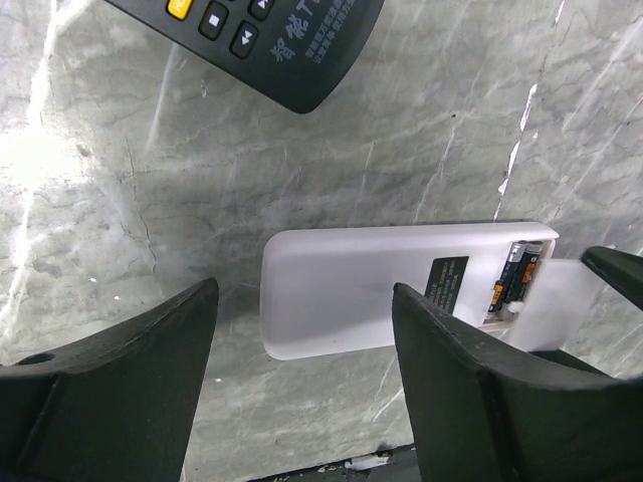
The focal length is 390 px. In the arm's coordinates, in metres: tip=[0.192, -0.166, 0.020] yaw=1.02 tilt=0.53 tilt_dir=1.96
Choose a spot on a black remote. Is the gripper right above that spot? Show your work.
Black remote: pixel (291, 49)
Spot straight below the gripper: (304, 290)
Gap right in the image: about -0.007 m
Gap up in the image: about 0.082 m
Image right, in the arm's axes = (cos(yaw), sin(yaw)) = (cos(1.02), sin(1.02)) = (0.523, 0.852)
Image up, in the arm's axes = (-sin(yaw), cos(yaw)) = (-0.852, 0.523)
Move = gap right * image right + gap up * image up = -0.007 * (0.523, 0.852) + 0.082 * (-0.852, 0.523) = (-0.074, 0.037) m
New position = tip + move = (0.192, -0.166) + (-0.074, 0.037) = (0.118, -0.129) m
Length of the move = sqrt((-0.074)^2 + 0.037^2) = 0.083 m
Lined up (within 0.02 m)? 0.083 >= 0.02, so no
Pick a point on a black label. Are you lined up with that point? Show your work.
Black label: pixel (447, 270)
Spot straight below the gripper: (304, 290)
Gap right in the image: about 0.059 m
Gap up in the image: about 0.002 m
Image right, in the arm's axes = (cos(yaw), sin(yaw)) = (cos(1.02), sin(1.02)) = (0.523, 0.852)
Image up, in the arm's axes = (-sin(yaw), cos(yaw)) = (-0.852, 0.523)
Move = gap right * image right + gap up * image up = 0.059 * (0.523, 0.852) + 0.002 * (-0.852, 0.523) = (0.029, 0.051) m
New position = tip + move = (0.192, -0.166) + (0.029, 0.051) = (0.221, -0.115) m
Length of the move = sqrt(0.029^2 + 0.051^2) = 0.059 m
Lined up (within 0.02 m)? 0.059 >= 0.02, so no
